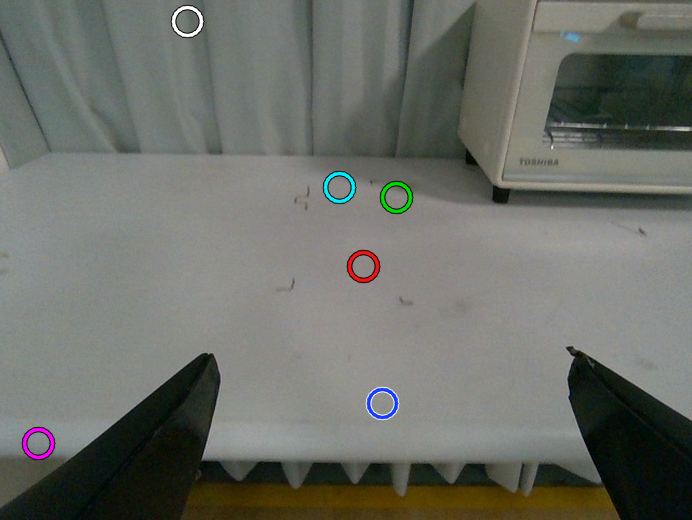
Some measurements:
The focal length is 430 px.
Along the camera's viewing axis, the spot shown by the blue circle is 28.3 cm out.
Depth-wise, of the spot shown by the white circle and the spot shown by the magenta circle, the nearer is the spot shown by the magenta circle.
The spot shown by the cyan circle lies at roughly 59.4 cm from the camera.
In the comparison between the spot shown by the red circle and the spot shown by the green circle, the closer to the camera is the spot shown by the red circle.
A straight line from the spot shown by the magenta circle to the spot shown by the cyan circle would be 43.5 cm long.
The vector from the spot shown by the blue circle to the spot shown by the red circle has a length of 16.6 cm.
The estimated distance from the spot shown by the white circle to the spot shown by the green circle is 36.5 cm.
